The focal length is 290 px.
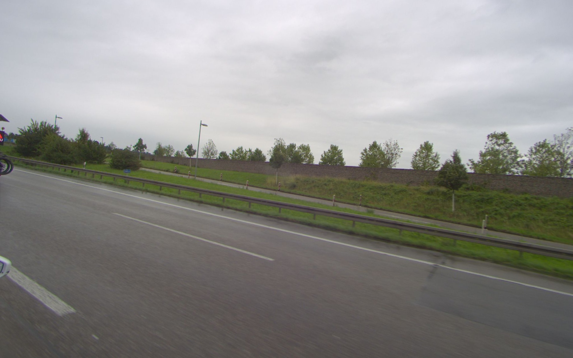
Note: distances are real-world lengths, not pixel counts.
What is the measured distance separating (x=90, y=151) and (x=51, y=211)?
1355 inches

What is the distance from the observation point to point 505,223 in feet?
79.7

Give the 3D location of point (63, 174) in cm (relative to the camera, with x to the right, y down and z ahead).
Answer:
(-2017, -110, 2643)

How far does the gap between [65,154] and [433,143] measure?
2331 inches

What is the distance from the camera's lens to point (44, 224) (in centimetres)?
653

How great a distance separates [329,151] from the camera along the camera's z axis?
71914 mm

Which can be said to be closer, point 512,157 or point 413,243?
point 413,243

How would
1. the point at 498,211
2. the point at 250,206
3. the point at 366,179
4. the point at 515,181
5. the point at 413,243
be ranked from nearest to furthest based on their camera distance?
the point at 413,243 < the point at 250,206 < the point at 498,211 < the point at 515,181 < the point at 366,179

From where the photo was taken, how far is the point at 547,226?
2290 centimetres

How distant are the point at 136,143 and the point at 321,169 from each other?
47.6 metres

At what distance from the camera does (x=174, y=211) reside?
37.9 ft

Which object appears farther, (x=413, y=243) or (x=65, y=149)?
(x=65, y=149)

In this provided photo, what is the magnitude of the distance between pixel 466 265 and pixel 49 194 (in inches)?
587

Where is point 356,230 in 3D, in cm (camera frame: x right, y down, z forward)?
(289, 176, 1243)

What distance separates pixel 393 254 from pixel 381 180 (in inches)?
1177

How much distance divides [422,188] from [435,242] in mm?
20044

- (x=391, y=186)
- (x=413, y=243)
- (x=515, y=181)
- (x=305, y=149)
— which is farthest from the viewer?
(x=305, y=149)

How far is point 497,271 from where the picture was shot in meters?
8.08

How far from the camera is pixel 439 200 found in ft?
96.0

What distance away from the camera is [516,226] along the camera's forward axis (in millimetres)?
23559

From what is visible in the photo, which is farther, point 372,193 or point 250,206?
point 372,193

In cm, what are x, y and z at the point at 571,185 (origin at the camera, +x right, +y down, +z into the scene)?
(2457, -10, 2545)

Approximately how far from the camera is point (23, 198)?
987cm
